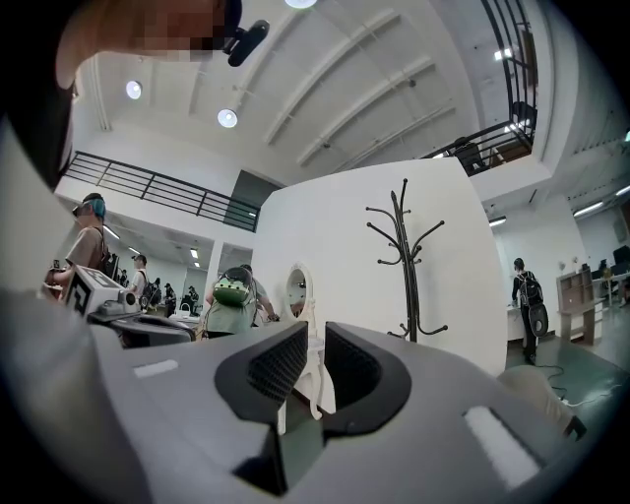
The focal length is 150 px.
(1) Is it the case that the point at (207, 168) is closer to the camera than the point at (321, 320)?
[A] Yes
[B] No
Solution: [B] No
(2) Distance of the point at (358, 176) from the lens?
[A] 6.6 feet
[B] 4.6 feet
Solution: [B] 4.6 feet
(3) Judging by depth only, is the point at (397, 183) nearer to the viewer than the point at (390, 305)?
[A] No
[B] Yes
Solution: [A] No
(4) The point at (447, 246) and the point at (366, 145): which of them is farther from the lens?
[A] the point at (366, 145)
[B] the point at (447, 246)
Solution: [A] the point at (366, 145)
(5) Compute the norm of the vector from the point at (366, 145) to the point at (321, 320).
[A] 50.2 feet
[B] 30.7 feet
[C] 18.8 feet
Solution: [C] 18.8 feet
